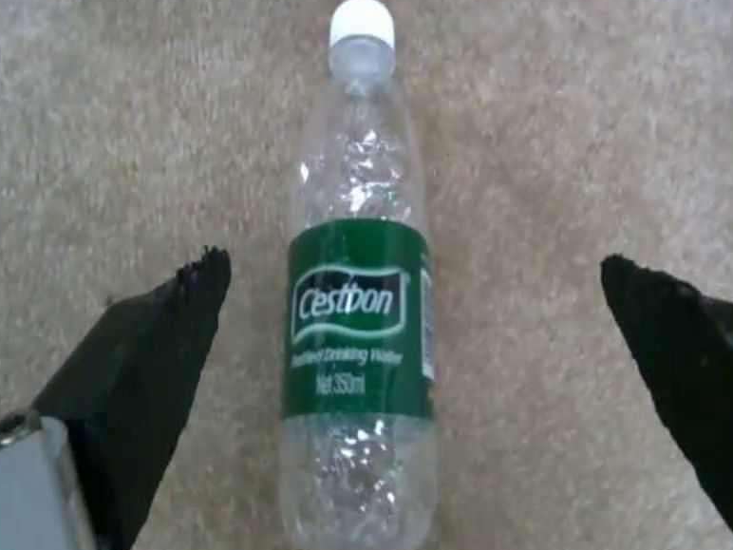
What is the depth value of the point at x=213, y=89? That's 9.5 inches.
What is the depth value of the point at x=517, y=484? That's 9.3 inches.
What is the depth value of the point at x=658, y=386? That's 4.0 inches.
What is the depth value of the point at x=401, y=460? That's 6.4 inches.
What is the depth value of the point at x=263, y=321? That's 8.8 inches.
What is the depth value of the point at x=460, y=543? That's 8.8 inches.
